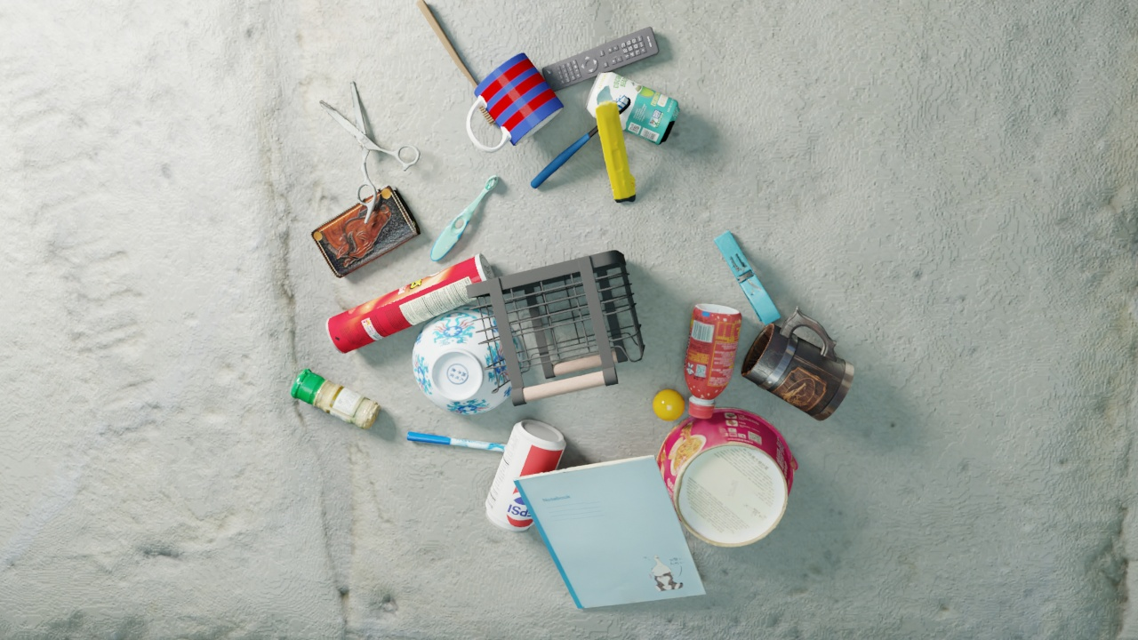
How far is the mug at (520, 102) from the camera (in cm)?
93.9
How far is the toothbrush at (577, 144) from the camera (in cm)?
94.9
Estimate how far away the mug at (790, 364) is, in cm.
97.6
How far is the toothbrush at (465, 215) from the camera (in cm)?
100.8
